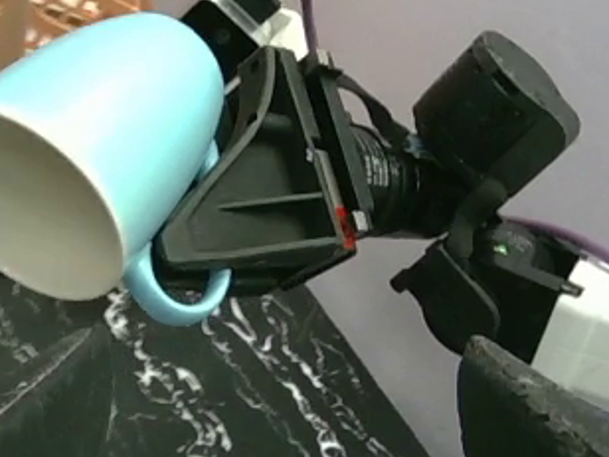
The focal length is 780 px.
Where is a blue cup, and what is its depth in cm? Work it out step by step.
Position in the image: (60, 167)
Endpoints: (69, 33), (80, 300)
Apparent size = √((80 - 69)² + (300 - 33)²) = 267 px
Actual size ≈ 9.8 cm
Depth = focal length · actual size / apparent size = 780 · 9.8 / 267 = 28.6 cm
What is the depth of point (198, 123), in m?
0.299
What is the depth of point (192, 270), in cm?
30.3
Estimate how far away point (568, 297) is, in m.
0.382
